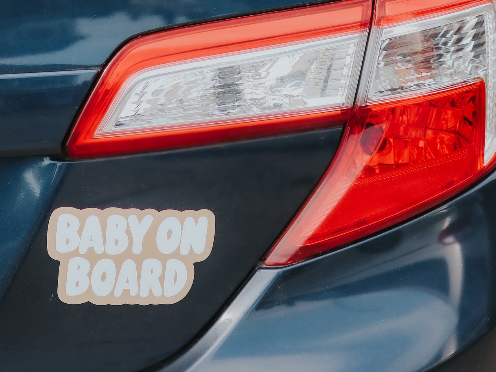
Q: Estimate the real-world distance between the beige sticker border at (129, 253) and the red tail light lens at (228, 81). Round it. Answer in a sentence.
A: Taking depth into account, the beige sticker border at (129, 253) and the red tail light lens at (228, 81) are 19 cm apart.
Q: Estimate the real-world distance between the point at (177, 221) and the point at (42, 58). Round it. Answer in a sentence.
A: Taking depth into account, the point at (177, 221) and the point at (42, 58) are 20 cm apart.
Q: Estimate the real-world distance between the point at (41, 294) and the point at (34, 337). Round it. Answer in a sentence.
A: Taking depth into account, the point at (41, 294) and the point at (34, 337) are 5 cm apart.
